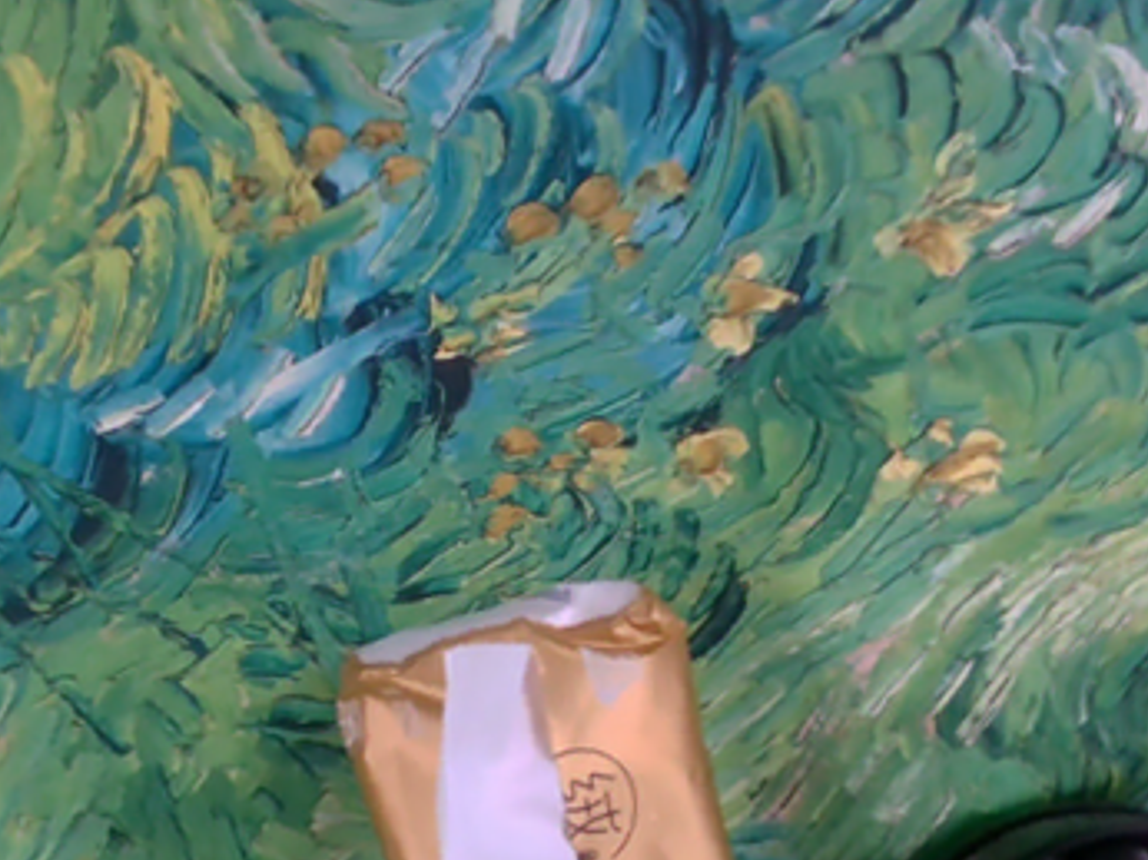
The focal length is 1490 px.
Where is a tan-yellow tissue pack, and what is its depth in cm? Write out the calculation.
Location: (522, 735)
Endpoints: (387, 849), (710, 775)
Size in the image = sqrt((710 - 387)**2 + (849 - 775)**2) = 331 px
Real size ~ 9.0 cm
Depth = focal length * real size / size in the image = 1490 * 9.0 / 331 = 40.5 cm
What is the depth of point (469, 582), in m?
0.451
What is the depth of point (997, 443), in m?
0.454
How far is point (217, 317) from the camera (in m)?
0.446
